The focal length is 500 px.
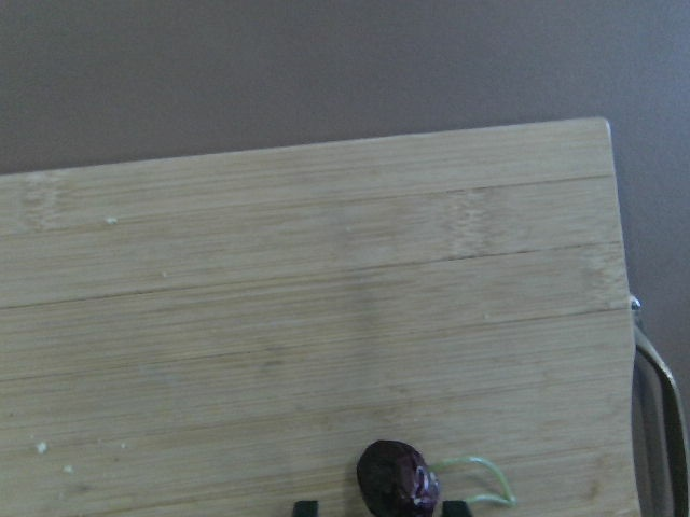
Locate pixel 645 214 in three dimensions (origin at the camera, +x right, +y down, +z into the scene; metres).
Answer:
(0.108, -0.017, 0.180)

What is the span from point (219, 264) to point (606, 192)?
0.131m

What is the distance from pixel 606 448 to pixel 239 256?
136 millimetres

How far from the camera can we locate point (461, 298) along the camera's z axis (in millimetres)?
165

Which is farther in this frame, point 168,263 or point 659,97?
point 659,97

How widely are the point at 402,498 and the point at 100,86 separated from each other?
16.0 cm

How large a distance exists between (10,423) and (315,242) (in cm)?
10.7

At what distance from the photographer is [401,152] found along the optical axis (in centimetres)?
16.6

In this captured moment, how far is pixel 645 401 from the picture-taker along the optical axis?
17.7 cm

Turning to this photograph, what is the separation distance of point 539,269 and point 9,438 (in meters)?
0.174

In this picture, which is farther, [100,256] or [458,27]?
[458,27]

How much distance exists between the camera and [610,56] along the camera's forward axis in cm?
18.0

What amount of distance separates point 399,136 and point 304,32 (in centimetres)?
4.8

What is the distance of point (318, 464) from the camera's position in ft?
0.528

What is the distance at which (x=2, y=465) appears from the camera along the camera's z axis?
0.489 ft

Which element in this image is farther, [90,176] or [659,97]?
[659,97]

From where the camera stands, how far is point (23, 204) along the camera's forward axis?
151mm

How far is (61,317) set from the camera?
0.495 feet

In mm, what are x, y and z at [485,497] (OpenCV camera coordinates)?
(46, 77, 163)

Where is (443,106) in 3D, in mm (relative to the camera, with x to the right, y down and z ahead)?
(34, -54, 174)

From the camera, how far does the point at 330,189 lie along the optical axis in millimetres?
163
